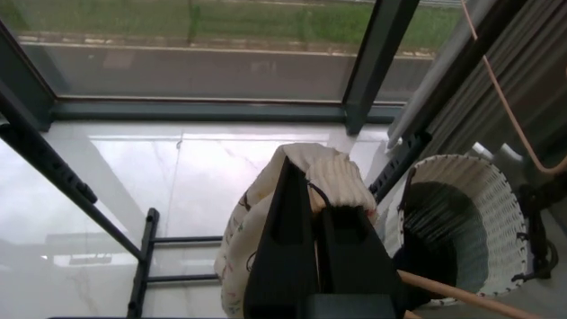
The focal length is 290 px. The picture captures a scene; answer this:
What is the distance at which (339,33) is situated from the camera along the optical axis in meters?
1.247

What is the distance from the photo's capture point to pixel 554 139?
141.1 centimetres

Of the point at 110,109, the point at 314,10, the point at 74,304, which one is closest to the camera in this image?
the point at 74,304

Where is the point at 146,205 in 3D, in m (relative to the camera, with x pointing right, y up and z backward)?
(-0.562, -0.189, -1.190)

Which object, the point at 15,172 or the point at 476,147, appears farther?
the point at 476,147

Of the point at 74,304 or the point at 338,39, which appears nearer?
the point at 74,304

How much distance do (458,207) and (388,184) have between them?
538 millimetres

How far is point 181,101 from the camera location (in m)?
1.445

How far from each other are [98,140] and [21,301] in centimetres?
67.5

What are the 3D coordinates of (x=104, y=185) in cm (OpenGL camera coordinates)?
(-75.5, -11.0, -121.7)

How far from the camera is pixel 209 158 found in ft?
4.407

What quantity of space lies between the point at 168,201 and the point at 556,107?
67.88 inches

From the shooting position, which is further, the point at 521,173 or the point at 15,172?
the point at 521,173

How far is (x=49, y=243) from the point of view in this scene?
106.6 cm

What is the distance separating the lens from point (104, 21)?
112.4cm

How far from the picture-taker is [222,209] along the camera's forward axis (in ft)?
3.986

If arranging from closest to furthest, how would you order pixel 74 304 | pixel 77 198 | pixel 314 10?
pixel 77 198
pixel 74 304
pixel 314 10

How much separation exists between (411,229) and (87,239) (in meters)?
1.269

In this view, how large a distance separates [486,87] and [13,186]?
6.294 ft

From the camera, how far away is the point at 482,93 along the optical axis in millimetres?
1141

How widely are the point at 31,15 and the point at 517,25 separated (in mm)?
1713

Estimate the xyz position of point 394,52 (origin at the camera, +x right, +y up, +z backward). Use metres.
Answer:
(0.425, 0.413, -1.131)

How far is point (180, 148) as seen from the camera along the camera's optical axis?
1.356 metres
